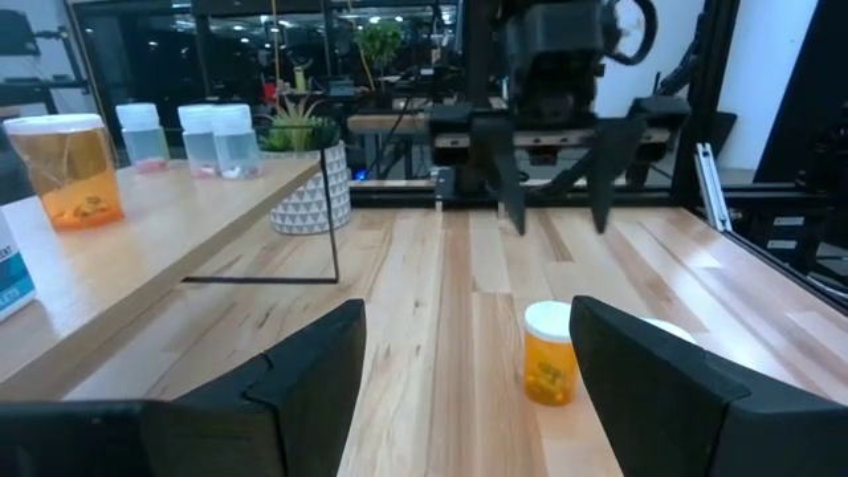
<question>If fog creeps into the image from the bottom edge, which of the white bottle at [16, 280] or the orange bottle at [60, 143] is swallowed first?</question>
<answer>the white bottle</answer>
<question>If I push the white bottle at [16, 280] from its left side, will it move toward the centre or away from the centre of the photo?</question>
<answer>toward the centre</answer>
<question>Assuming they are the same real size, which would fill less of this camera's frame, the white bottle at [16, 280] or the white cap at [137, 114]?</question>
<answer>the white cap</answer>
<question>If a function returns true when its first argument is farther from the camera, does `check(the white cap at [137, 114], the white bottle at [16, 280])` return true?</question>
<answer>yes</answer>
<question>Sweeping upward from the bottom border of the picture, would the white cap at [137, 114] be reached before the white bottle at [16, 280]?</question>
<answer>no</answer>
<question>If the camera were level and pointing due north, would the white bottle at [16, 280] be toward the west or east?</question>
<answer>west</answer>
